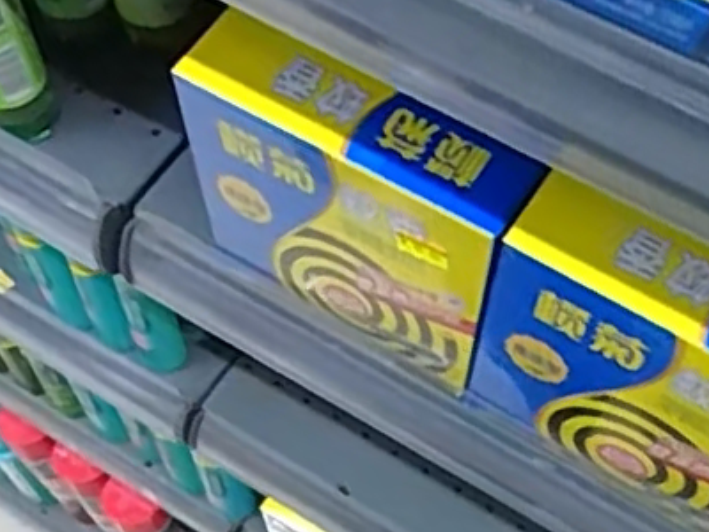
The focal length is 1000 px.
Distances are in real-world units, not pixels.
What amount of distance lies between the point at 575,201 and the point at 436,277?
59mm

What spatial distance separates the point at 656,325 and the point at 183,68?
19.1 centimetres

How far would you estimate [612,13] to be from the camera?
0.23m

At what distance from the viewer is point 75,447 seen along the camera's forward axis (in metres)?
1.01

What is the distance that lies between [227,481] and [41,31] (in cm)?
49.2

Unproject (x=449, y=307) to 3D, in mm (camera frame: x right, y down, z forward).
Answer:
(37, 17, 385)

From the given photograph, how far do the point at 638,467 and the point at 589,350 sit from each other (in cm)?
7.3

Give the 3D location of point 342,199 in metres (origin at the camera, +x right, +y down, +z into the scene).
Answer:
(-0.004, -0.023, 0.367)

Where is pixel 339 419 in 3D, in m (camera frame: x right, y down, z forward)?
(-0.010, 0.108, 0.691)

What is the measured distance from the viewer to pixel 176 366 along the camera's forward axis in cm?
70.9

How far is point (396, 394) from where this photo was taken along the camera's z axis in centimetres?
46.9

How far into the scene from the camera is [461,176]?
1.127 ft

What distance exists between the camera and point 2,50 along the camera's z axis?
0.46 m

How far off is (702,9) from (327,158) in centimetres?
15.7

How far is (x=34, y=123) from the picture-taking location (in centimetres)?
50.9

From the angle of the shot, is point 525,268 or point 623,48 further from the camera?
point 525,268

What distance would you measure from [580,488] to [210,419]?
0.33 metres

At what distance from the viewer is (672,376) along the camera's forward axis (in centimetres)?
33.0

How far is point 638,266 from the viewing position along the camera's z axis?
325 mm
